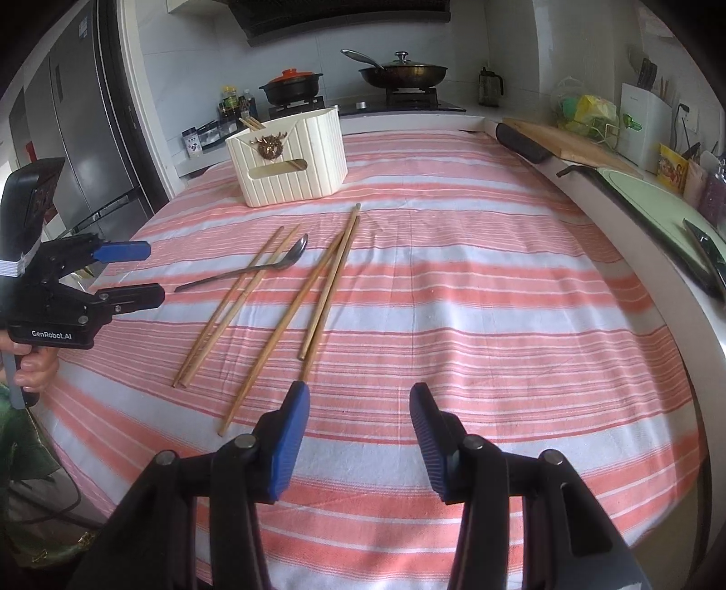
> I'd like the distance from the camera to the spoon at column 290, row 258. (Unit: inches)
10.4
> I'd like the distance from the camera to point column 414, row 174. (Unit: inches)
15.8
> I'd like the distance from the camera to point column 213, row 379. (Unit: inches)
7.6
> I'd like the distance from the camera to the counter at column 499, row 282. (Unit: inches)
8.8
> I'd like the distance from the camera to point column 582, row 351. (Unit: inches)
6.4
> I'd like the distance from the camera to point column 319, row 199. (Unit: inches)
15.0
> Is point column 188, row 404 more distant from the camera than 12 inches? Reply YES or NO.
NO
